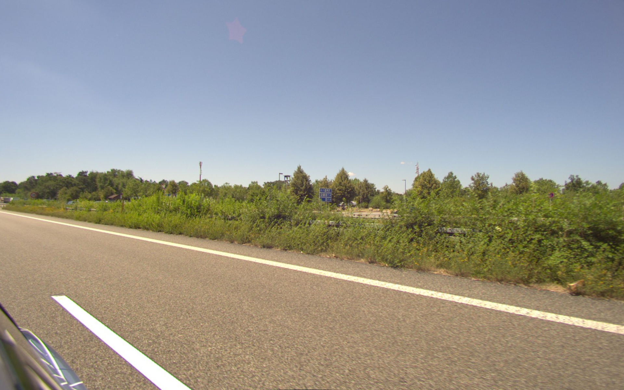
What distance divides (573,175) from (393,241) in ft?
171

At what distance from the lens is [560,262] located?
548cm

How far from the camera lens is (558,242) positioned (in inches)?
227

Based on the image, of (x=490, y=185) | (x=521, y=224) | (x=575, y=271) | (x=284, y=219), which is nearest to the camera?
(x=575, y=271)

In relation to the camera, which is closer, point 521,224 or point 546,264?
point 546,264

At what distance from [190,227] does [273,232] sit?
4.36 metres

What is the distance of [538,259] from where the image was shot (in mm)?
5904

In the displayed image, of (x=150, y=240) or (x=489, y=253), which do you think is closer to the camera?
(x=489, y=253)

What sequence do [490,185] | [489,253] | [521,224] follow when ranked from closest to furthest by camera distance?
1. [489,253]
2. [521,224]
3. [490,185]

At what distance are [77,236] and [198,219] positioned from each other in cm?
514

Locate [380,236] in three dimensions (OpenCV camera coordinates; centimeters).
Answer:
(186, 105, 829)

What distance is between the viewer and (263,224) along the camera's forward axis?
432 inches

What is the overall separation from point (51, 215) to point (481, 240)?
32887 mm

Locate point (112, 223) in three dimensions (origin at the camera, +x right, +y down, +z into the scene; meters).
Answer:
(-10.84, 1.63, 18.09)

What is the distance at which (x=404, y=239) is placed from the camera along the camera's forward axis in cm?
786

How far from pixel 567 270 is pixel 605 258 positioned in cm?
59

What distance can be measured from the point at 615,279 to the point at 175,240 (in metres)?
11.7

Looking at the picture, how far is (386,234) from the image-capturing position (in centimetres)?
826

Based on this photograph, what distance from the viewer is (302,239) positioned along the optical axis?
9.63m

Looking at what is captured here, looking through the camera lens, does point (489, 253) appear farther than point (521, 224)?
No

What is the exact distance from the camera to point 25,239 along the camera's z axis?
488 inches

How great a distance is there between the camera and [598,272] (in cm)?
488

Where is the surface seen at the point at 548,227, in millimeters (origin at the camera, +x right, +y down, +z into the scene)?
(4533, 623, 6100)
